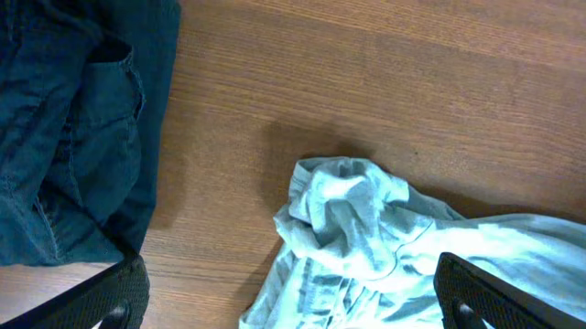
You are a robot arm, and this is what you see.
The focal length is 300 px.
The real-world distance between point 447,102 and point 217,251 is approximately 0.273 metres.
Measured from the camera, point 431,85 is 0.295 metres away.
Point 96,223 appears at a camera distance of 0.225 metres.
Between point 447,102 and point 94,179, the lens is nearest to point 94,179.
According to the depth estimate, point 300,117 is 0.288 metres from the camera.
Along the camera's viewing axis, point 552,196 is 0.313 metres out.
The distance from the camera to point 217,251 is 0.291 metres.
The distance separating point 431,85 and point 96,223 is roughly 0.322 metres.
